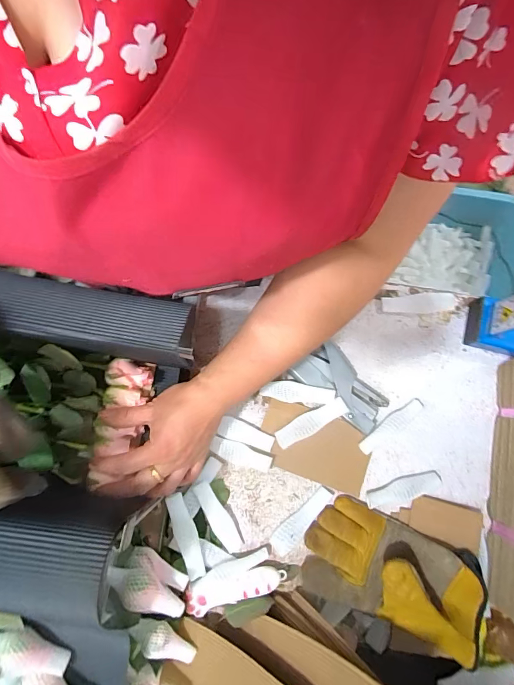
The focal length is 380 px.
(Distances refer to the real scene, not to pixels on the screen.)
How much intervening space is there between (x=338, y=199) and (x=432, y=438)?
0.384 metres

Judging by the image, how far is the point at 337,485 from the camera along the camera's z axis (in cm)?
45.3

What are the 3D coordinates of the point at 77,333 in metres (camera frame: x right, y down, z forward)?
(-0.135, -0.007, 0.282)

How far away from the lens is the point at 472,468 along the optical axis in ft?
1.525

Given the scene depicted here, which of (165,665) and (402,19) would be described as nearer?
(402,19)

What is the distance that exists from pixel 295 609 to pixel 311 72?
47.0 centimetres

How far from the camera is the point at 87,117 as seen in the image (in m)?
0.136

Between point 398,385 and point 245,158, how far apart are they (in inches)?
15.33

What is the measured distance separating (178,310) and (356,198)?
0.561 ft

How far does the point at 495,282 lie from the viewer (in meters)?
1.136

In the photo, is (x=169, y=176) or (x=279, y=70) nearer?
(x=279, y=70)

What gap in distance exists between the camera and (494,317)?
0.453 meters

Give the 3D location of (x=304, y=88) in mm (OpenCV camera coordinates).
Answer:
(18, -94, 139)

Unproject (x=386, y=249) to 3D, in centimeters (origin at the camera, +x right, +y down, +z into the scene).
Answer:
(9.6, -6.9, 27.9)

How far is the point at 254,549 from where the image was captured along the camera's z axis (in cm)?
43.8

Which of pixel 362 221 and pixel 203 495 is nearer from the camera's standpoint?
pixel 362 221

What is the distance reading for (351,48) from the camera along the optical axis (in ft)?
0.428

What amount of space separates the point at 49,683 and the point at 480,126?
19.65 inches

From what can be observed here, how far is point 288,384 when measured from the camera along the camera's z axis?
450 millimetres

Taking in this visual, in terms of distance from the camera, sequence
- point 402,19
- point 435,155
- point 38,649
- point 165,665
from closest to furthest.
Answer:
point 402,19 < point 435,155 < point 38,649 < point 165,665

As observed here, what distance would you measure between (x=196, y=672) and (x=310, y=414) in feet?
0.975

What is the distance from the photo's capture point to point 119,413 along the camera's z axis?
0.369 meters

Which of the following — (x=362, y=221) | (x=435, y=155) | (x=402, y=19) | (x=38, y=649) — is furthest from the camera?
(x=38, y=649)
